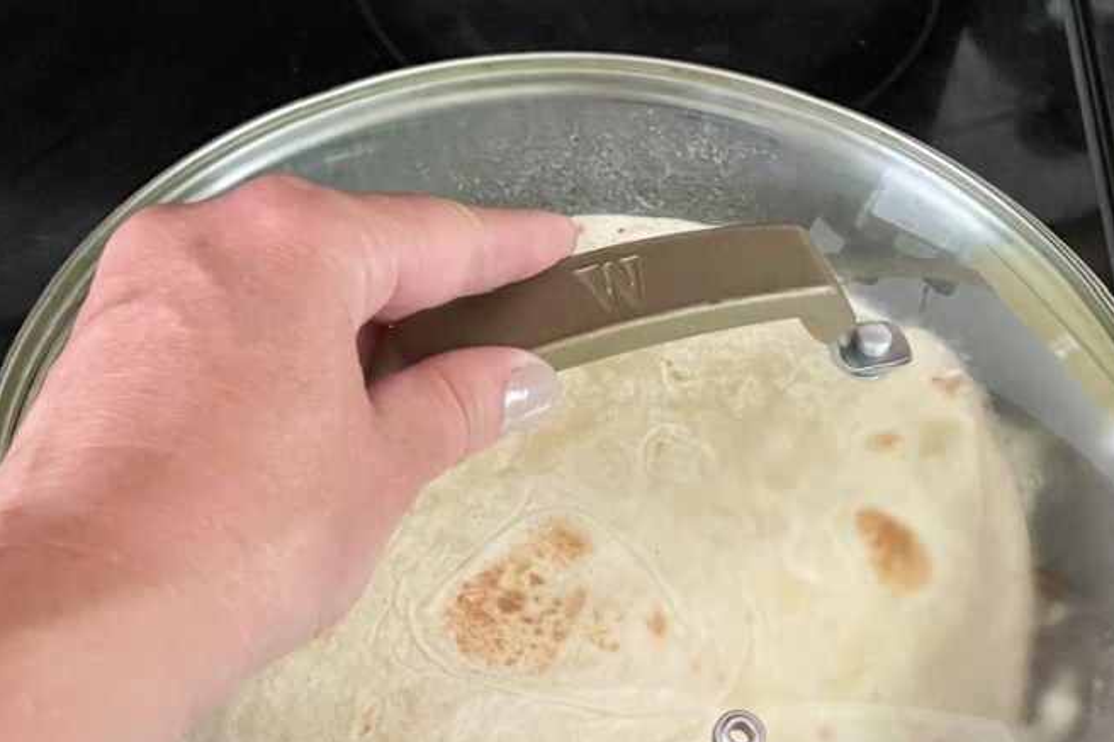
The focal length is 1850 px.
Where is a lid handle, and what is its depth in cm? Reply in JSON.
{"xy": [661, 299], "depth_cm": 44.5}
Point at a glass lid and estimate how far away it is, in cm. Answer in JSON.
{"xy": [698, 595], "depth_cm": 47.6}
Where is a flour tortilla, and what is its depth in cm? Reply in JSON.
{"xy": [637, 656], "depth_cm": 46.6}
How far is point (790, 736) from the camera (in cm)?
46.5
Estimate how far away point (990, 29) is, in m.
0.64
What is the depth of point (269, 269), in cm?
40.4
